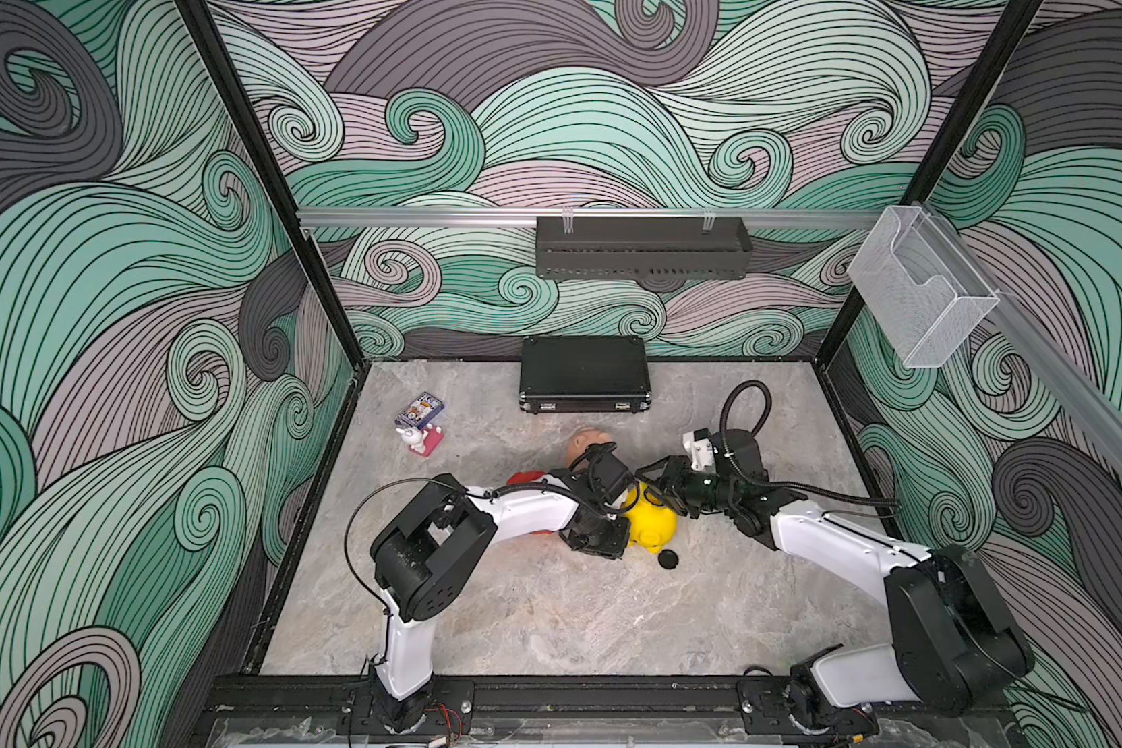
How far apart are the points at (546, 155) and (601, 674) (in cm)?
90.2
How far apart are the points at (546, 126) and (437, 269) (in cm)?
39.0
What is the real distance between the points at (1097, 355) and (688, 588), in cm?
65.7
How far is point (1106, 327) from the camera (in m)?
0.62
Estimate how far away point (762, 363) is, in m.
1.25
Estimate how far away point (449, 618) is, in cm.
83.9
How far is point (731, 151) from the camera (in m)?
0.89
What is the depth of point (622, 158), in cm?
90.4
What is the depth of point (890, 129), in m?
0.86
